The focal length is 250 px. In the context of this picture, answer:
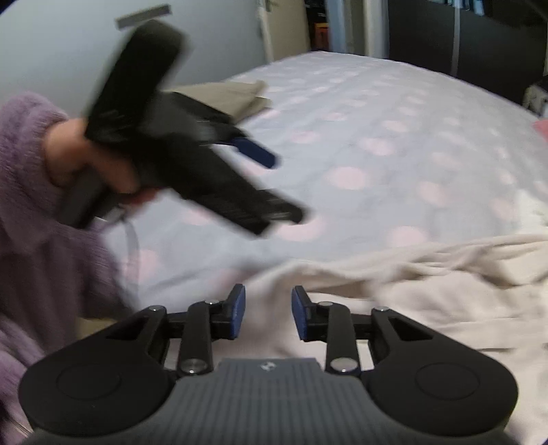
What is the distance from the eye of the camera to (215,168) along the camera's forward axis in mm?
152

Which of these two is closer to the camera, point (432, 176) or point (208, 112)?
point (208, 112)

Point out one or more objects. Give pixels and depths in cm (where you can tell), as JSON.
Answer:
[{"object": "fuzzy purple sleeve", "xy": [30, 191]}, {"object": "bed", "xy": [377, 137], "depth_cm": 56.0}]

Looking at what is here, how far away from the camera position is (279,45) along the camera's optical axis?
1.94 metres

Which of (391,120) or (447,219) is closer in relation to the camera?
(447,219)

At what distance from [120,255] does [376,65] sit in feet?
4.62

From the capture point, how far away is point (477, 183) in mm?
414

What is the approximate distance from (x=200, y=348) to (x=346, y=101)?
843mm

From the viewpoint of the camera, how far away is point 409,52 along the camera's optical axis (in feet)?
5.54

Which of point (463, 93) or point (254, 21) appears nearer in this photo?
point (463, 93)

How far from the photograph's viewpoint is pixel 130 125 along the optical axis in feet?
0.40

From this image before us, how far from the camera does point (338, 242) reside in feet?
1.19

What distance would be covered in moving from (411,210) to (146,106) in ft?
1.34

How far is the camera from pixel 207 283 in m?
0.35

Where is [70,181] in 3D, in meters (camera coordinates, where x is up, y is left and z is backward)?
(0.038, 0.156, -0.154)

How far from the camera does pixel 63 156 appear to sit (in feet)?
0.44

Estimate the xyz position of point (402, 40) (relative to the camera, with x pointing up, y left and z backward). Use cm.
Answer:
(175.8, -123.2, -164.2)

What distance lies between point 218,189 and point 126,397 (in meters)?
0.13
